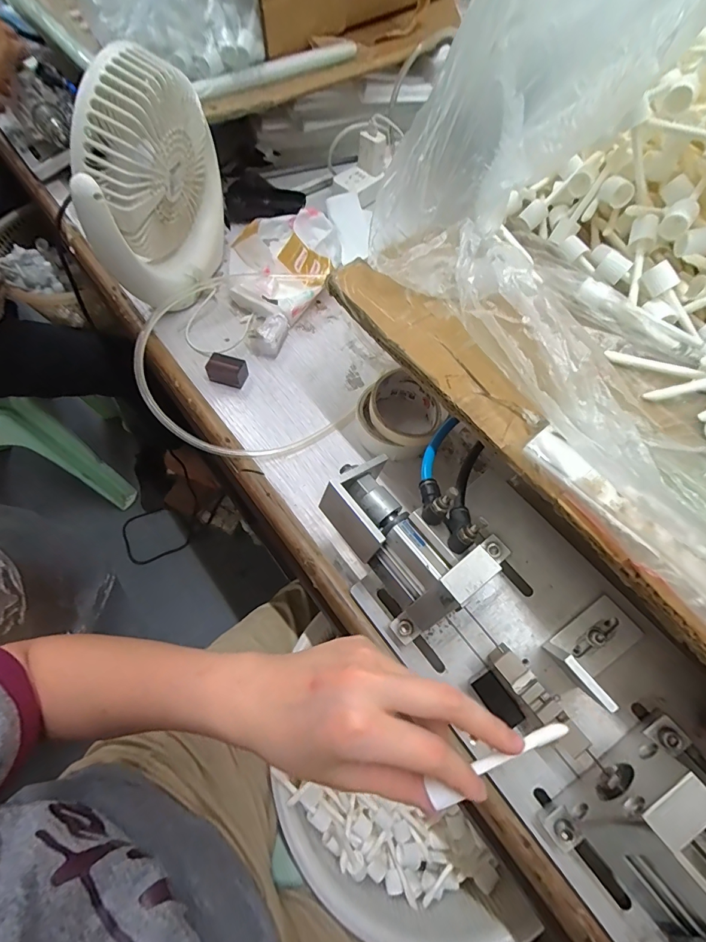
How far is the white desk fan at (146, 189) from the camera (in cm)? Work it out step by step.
Opposite edges: (124, 40), (157, 307)
Real span: about 28.5 cm
Span in pixels = sqrt((157 - 124)^2 + (307 - 40)^2) = 269 px
Focal length: about 400 px
Depth = focal length * real span / span in pixels = 400 * 28.5 / 269 = 42.4 cm
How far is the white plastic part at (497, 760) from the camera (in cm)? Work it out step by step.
Opposite edges: (427, 797), (567, 732)
Real span: about 8.3 cm
Span in pixels = sqrt((567 - 427)^2 + (797 - 732)^2) = 154 px
Depth = focal length * real span / span in pixels = 400 * 8.3 / 154 = 21.6 cm
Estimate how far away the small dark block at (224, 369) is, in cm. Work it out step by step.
Opposite edges: (205, 365), (248, 376)
Real span: about 4.9 cm
Span in pixels = sqrt((248 - 205)^2 + (376 - 365)^2) = 44 px
Depth = focal length * real span / span in pixels = 400 * 4.9 / 44 = 44.5 cm
